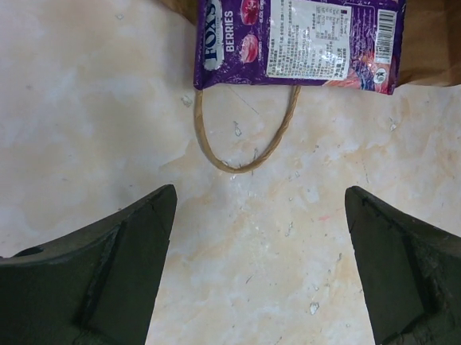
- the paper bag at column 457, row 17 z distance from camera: 24 cm
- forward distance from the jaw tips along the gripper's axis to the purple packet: 10 cm
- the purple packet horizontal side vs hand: right
